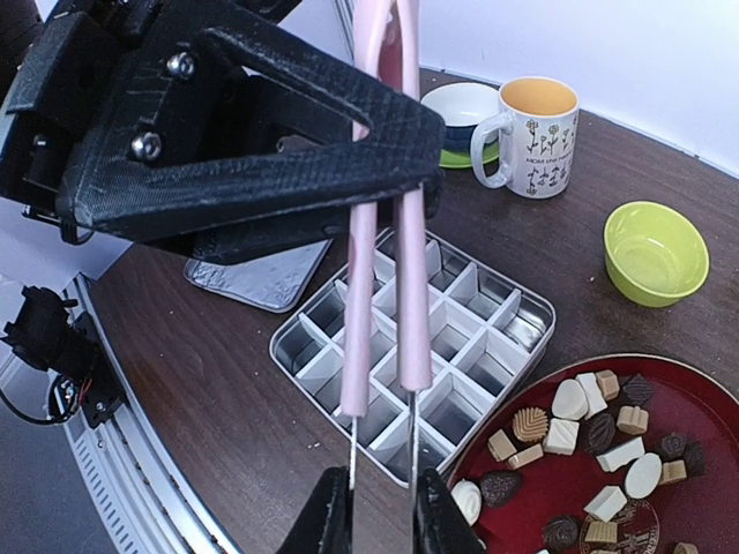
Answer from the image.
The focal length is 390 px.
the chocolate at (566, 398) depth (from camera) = 28.1 centimeters.
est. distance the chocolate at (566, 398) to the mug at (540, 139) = 24.7 centimeters.
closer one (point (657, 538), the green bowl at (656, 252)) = Point (657, 538).
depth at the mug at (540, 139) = 35.4 centimeters.
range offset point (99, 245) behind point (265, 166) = 47.9 centimeters.
